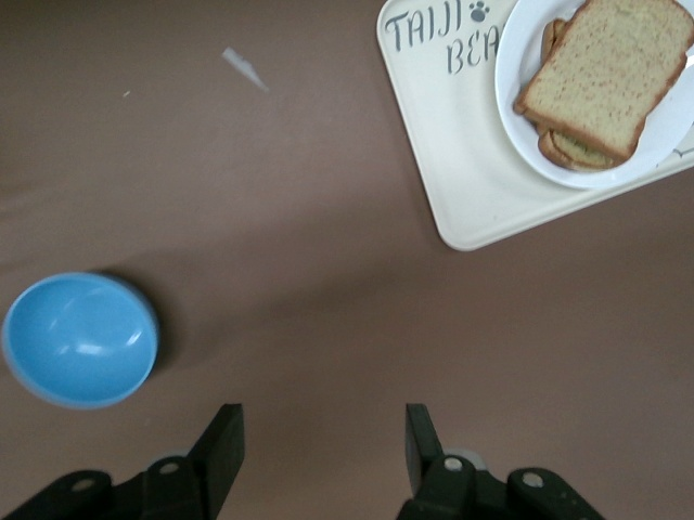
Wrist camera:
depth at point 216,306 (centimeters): 45.0
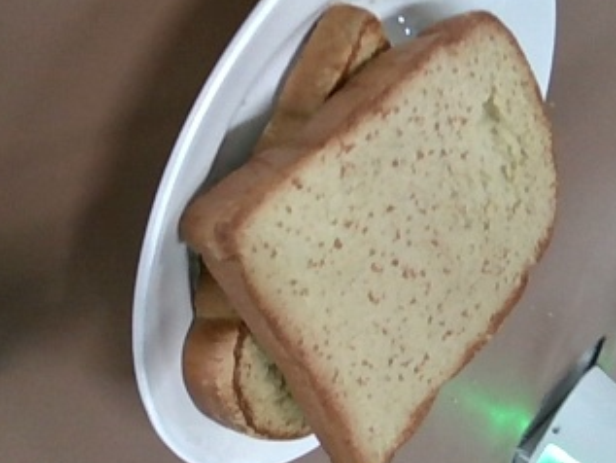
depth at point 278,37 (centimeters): 20.1
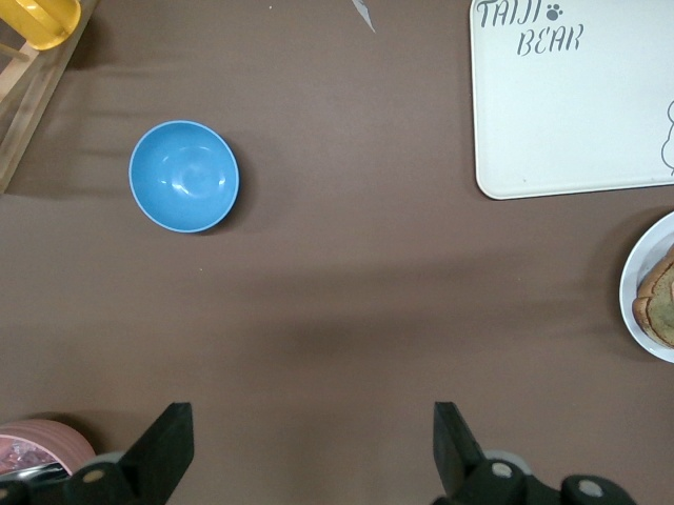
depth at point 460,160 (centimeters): 53.4
